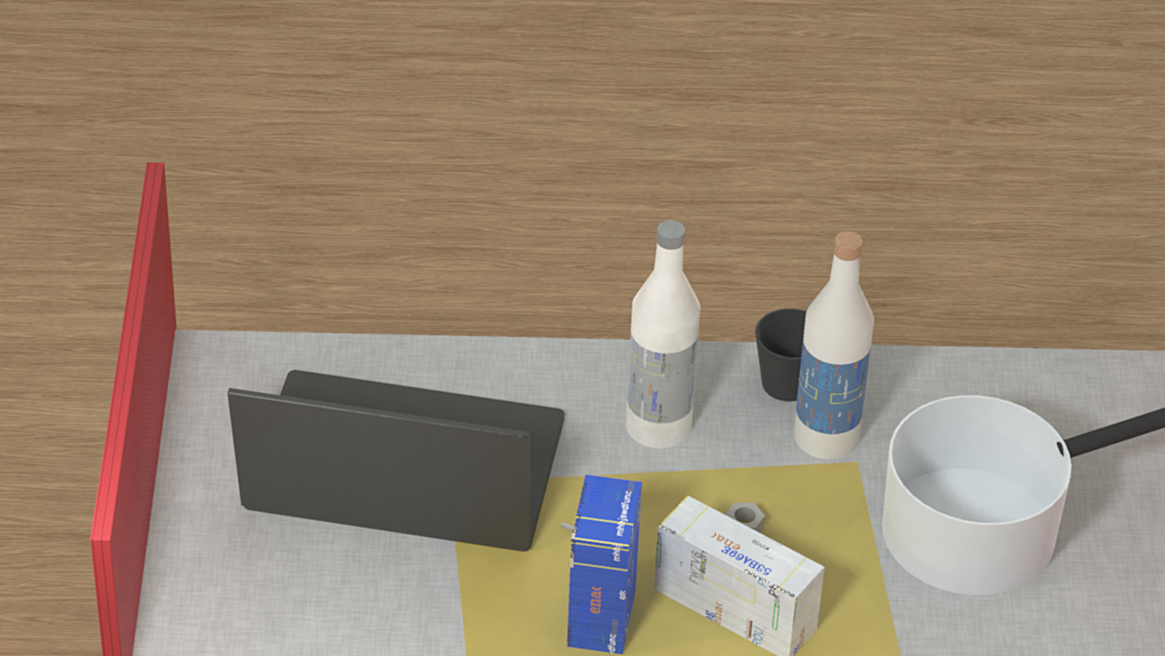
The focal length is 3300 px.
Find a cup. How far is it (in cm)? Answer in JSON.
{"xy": [780, 351], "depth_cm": 386.8}
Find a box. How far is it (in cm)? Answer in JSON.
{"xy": [738, 578], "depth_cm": 351.6}
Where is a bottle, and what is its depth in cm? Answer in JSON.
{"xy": [663, 348], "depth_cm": 367.1}
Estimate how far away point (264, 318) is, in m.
4.815
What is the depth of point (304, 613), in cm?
357.8
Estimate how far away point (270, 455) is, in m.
3.599
